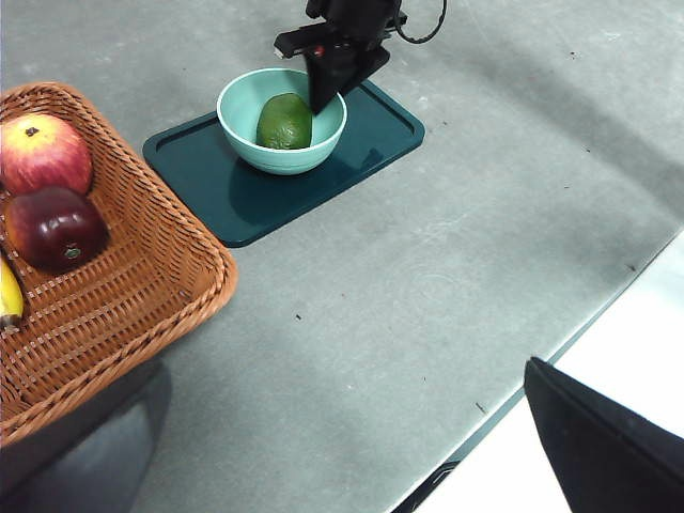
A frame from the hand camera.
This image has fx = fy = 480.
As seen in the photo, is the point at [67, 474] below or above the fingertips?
below
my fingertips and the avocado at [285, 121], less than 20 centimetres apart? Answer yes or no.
no
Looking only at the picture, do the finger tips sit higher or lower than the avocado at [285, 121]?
lower
